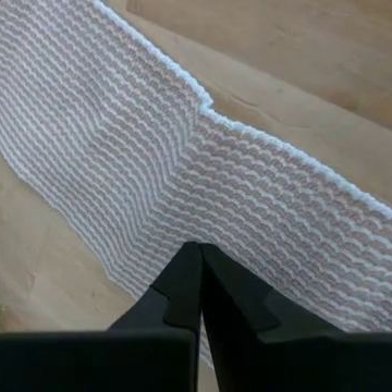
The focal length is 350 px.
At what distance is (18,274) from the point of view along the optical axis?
16.3cm

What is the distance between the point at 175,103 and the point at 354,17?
0.162 feet

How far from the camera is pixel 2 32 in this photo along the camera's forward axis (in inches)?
5.33

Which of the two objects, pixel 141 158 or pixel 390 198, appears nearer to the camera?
pixel 390 198

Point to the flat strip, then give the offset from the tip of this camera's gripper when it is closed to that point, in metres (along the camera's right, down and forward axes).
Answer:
[271,234], offset (0.018, -0.009, -0.012)

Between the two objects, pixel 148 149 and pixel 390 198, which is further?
pixel 148 149

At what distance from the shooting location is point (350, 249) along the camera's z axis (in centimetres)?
8.9

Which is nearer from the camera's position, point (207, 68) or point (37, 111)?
point (207, 68)

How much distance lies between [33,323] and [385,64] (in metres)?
0.17

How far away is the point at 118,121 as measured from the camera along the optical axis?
0.12m

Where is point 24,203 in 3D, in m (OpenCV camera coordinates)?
(-0.076, 0.004, 0.150)

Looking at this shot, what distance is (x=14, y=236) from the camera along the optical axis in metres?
0.16

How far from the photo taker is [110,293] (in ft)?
0.44

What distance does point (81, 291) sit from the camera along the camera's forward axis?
143 millimetres

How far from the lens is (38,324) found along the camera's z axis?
162 millimetres

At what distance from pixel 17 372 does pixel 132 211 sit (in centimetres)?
8.8

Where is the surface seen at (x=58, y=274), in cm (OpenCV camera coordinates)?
(-6.0, 3.4, 14.8)

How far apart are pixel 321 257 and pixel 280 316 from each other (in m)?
0.03
